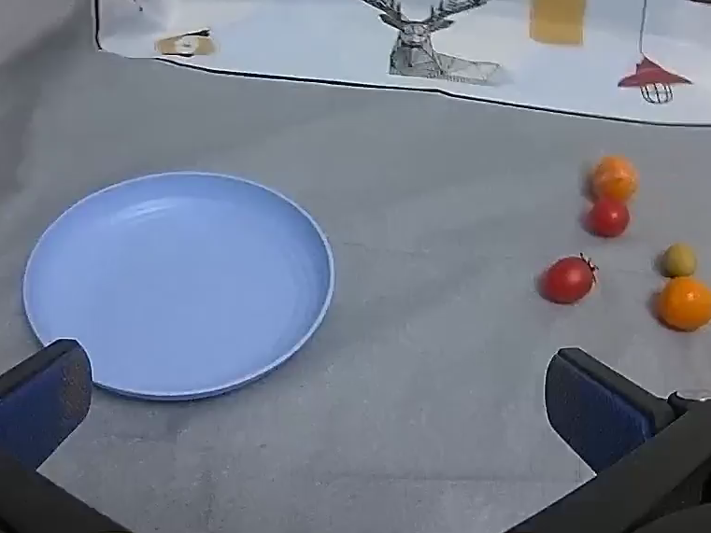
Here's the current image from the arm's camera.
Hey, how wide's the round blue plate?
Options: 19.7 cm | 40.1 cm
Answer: 19.7 cm
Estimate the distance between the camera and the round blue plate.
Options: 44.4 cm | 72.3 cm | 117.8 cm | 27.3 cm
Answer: 44.4 cm
